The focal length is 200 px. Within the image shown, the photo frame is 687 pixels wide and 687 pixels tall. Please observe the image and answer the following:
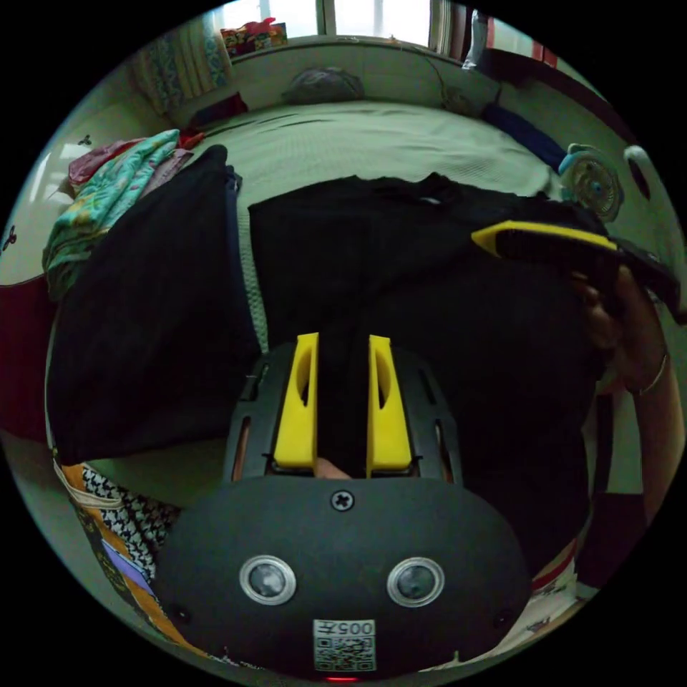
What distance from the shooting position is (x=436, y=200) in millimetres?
284

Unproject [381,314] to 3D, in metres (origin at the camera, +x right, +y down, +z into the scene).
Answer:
(0.044, -0.044, 0.247)

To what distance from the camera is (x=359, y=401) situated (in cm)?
22.3

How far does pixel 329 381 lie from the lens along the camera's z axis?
22.7cm

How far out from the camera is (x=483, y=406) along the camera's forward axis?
0.218 metres

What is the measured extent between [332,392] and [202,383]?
0.467 feet

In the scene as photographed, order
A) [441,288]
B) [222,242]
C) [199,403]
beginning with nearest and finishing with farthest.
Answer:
[199,403], [222,242], [441,288]

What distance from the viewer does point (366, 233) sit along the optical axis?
0.874ft

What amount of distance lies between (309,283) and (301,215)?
0.125 metres

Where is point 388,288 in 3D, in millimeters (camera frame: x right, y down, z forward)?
(56, -81, 254)

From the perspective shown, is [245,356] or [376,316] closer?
[245,356]

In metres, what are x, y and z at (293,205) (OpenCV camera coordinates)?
(-0.086, -0.235, 0.273)

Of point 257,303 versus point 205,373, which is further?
point 257,303

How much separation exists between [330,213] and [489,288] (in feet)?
0.878

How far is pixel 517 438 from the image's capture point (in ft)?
0.683

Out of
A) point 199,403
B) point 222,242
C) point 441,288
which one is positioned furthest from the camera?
point 441,288

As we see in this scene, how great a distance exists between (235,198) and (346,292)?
241 mm

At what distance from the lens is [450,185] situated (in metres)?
0.284

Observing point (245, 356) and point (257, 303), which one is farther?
point (257, 303)

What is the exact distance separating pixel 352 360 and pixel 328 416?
0.229 ft

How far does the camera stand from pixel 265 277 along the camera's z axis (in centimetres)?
24.7

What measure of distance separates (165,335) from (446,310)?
33.5 centimetres

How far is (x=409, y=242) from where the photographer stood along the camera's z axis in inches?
10.45
